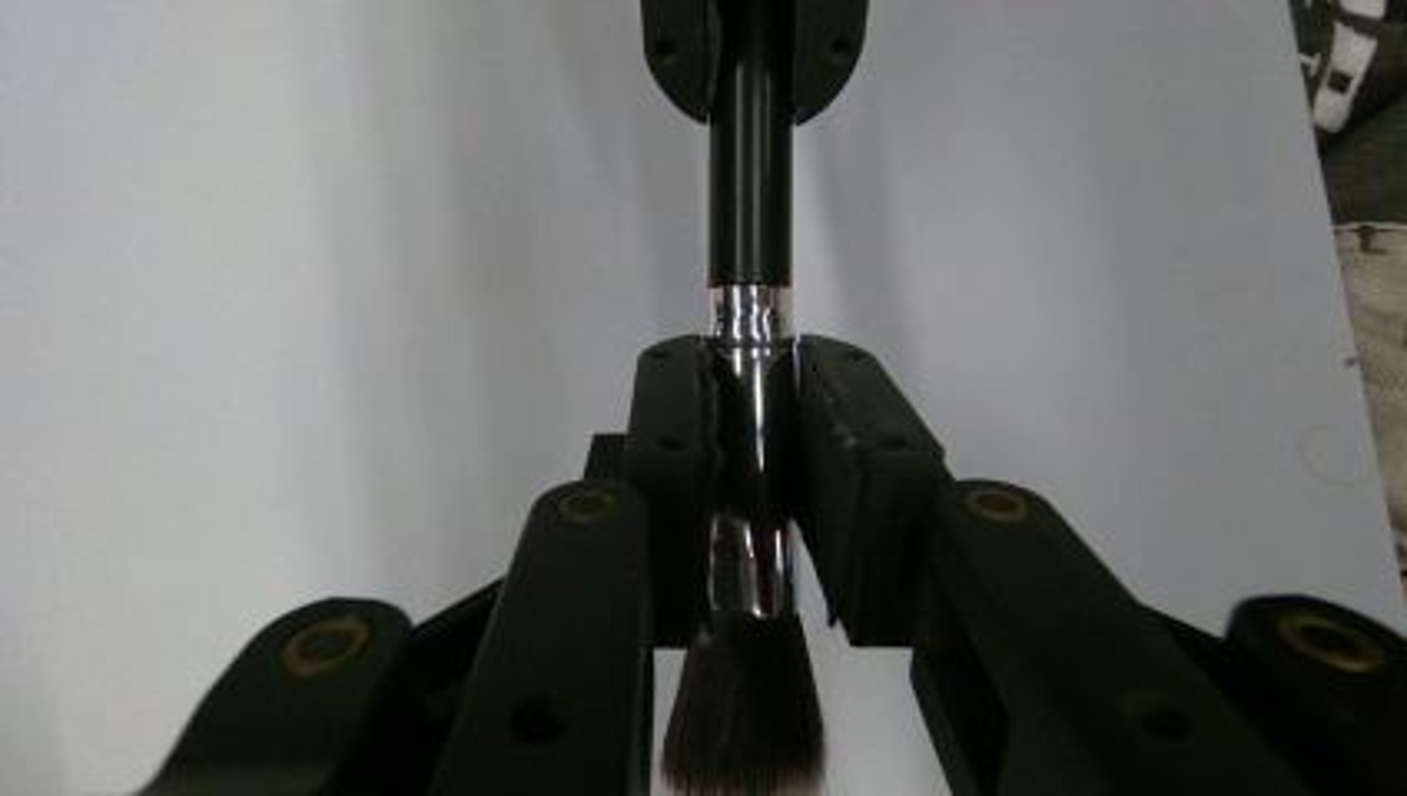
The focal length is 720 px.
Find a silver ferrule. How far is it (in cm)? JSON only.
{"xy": [748, 330], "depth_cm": 9.1}
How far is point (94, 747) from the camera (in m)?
0.163
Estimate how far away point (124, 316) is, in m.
0.164
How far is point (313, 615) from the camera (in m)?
0.062
